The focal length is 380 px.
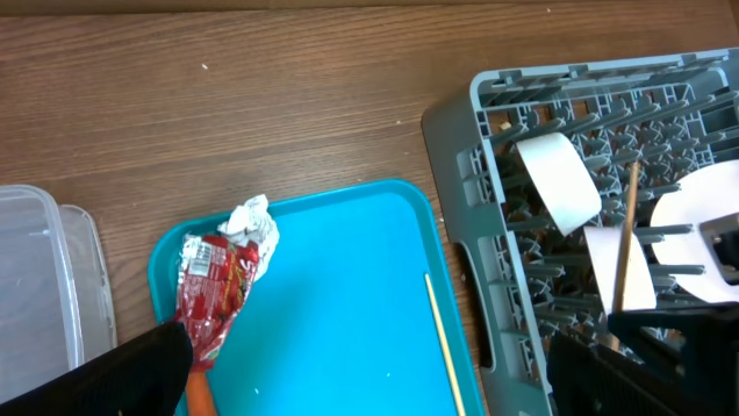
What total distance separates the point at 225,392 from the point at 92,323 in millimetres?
136

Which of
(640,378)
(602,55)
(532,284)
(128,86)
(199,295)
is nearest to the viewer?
(640,378)

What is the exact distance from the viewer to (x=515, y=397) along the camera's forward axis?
407 mm

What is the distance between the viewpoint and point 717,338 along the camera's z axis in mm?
219

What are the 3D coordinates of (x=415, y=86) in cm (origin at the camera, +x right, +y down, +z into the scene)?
(5.9, -15.6, 48.5)

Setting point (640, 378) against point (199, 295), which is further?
point (199, 295)

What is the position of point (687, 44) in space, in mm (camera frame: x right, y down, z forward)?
(563, -289, 660)

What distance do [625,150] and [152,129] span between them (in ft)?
2.00

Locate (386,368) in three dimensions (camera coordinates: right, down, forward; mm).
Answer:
(19, 179, 419)

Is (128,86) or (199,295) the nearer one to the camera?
(199,295)

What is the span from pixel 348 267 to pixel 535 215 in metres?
0.22

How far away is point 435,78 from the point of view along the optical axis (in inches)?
19.53

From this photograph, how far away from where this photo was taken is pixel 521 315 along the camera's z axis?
382 millimetres

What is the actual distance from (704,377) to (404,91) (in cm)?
39.1

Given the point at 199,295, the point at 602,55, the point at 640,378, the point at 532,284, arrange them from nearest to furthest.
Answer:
the point at 640,378
the point at 199,295
the point at 532,284
the point at 602,55

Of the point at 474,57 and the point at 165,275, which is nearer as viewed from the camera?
the point at 165,275

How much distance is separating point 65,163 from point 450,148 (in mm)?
392

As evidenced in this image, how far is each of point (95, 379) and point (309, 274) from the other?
0.35m

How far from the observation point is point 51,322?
336mm

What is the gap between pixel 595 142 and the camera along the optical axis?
515 mm

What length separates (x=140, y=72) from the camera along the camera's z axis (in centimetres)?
39.1

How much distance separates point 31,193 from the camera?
0.26 meters

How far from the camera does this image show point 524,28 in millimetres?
554
